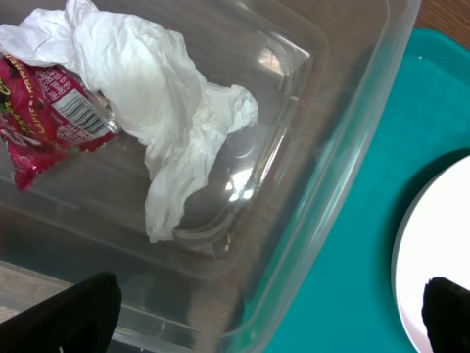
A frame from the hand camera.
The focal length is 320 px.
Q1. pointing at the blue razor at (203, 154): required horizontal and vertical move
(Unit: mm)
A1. Can't see any blue razor.

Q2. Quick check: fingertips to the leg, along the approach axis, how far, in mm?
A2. Can't see any leg.

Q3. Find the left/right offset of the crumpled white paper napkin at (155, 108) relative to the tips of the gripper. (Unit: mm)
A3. Left: 60 mm.

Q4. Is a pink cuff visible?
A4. No.

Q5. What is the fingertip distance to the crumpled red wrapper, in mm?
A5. 160 mm.

